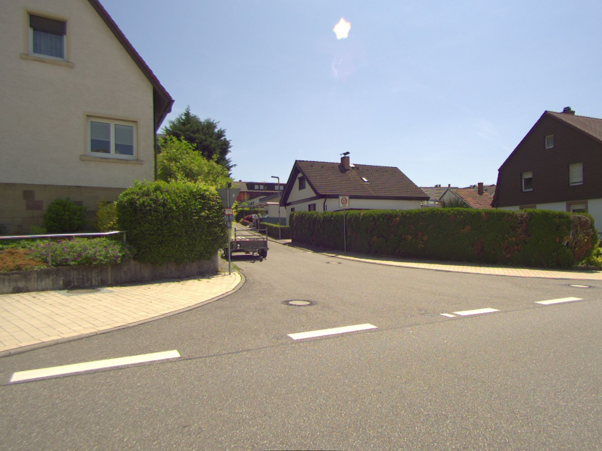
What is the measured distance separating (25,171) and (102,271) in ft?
15.7

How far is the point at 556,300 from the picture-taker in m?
8.02

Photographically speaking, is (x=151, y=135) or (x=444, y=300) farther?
(x=151, y=135)

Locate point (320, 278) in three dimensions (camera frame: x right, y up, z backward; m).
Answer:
(0.59, -1.51, -10.97)

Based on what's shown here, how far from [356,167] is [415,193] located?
6577 millimetres

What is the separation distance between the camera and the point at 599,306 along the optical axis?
753cm

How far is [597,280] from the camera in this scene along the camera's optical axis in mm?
11298

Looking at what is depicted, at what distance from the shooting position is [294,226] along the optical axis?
2729cm

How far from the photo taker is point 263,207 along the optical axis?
172 feet

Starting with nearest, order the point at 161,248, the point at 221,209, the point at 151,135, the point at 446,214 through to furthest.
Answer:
1. the point at 161,248
2. the point at 221,209
3. the point at 151,135
4. the point at 446,214

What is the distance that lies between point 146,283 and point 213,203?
138 inches

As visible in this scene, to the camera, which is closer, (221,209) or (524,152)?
(221,209)

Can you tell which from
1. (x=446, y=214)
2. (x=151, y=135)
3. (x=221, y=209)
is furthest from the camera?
(x=446, y=214)

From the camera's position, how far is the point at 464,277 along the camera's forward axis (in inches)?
457

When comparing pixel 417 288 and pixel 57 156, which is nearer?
pixel 417 288

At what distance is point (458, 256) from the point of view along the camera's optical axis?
16719 millimetres

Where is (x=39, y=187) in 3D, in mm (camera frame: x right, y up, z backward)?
(-7921, 1094, -11315)

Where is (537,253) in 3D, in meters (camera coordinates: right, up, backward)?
(9.94, -1.13, -15.42)

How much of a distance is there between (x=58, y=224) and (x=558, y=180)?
2893 cm

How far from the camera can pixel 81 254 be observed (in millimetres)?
8660

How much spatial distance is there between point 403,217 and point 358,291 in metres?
9.67

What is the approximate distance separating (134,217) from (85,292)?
253cm

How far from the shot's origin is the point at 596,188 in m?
23.1
